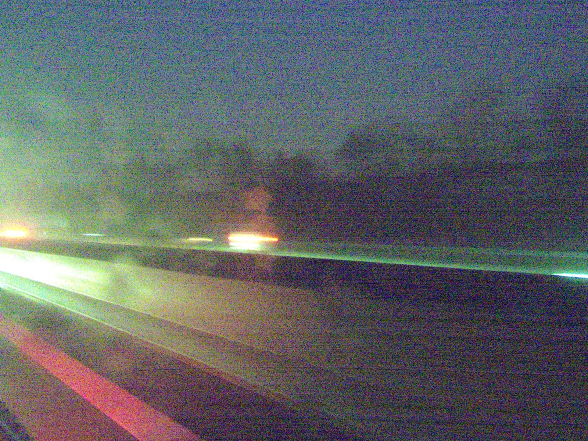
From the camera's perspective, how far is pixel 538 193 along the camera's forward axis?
97.2 ft

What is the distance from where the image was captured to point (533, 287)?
12.5ft

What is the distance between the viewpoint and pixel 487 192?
105 feet

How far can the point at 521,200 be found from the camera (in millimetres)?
30324

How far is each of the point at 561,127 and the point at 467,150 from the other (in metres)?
6.24

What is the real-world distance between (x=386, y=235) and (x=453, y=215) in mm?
6041

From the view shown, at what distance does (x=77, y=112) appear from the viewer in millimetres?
1419

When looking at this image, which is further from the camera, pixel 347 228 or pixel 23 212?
pixel 347 228

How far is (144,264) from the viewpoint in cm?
871

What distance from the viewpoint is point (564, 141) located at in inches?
1039

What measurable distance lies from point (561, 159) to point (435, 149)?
29.7ft

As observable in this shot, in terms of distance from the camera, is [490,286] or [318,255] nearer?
[490,286]

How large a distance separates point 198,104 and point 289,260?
14.4 ft

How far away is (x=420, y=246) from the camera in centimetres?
2910

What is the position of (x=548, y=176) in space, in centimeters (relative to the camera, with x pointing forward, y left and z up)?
(2919, -1979, 333)

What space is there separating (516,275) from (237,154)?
5718 cm

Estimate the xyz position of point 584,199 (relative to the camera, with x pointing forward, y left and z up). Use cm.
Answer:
(2606, -2012, 143)

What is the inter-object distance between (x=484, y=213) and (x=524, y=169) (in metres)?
4.98

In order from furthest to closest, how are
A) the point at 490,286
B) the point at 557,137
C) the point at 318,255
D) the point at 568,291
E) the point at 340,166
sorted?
1. the point at 340,166
2. the point at 557,137
3. the point at 318,255
4. the point at 490,286
5. the point at 568,291

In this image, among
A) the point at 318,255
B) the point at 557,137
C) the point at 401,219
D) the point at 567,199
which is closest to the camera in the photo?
the point at 318,255

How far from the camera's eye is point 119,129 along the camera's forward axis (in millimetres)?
1701

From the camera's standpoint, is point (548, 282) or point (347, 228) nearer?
point (548, 282)

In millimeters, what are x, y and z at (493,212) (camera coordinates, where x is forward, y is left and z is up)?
(29547, -15774, 617)
